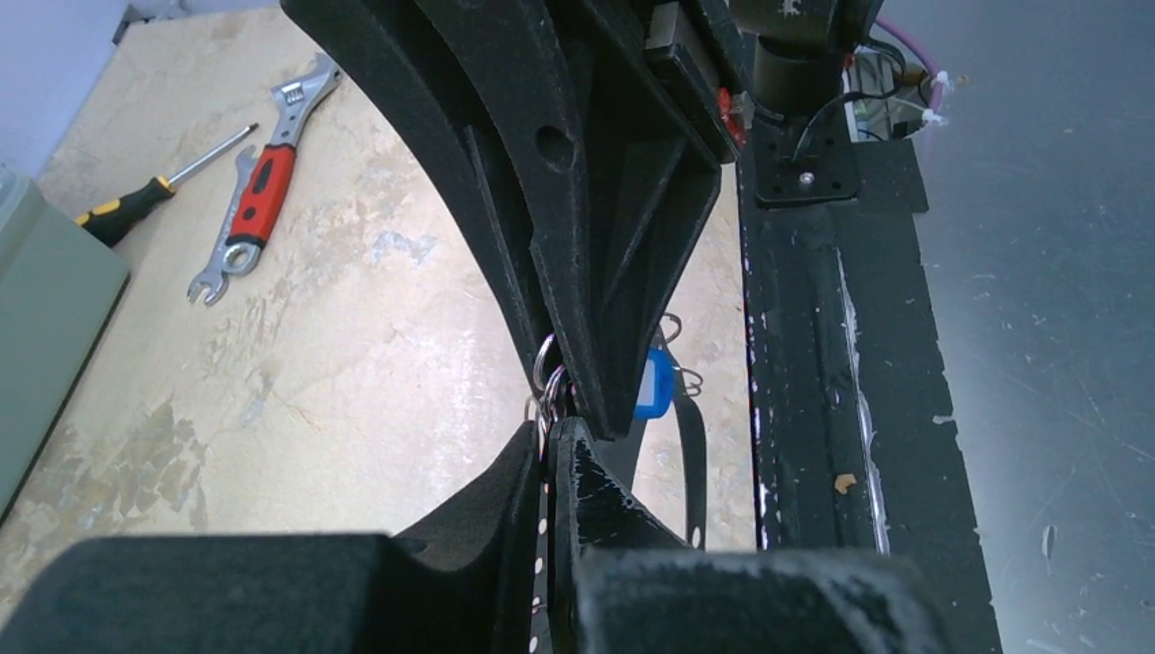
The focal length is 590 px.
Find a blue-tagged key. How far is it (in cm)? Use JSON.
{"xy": [655, 394], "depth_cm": 18.1}
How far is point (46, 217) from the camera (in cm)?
44.0
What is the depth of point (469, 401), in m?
0.403
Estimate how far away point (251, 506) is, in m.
0.398
